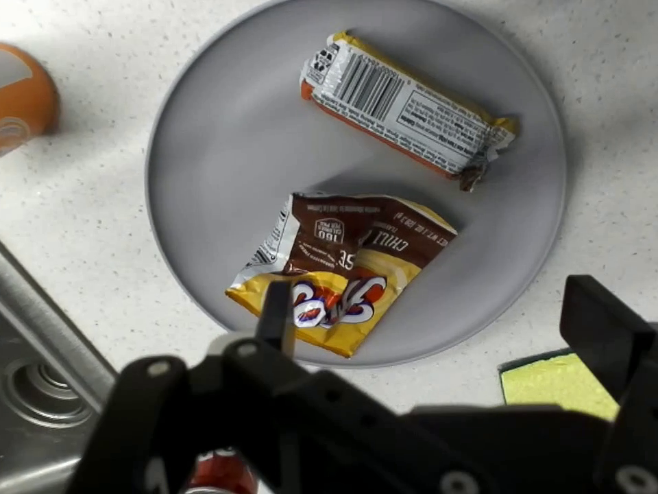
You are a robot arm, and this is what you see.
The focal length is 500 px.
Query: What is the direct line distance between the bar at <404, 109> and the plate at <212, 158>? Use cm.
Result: 12.4 cm
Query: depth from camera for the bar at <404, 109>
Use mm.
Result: 274 mm
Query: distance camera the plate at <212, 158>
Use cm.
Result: 31.7 cm
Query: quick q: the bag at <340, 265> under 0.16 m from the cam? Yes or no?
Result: no
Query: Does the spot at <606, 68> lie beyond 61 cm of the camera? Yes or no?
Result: no
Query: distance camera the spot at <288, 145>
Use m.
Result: 0.312 m
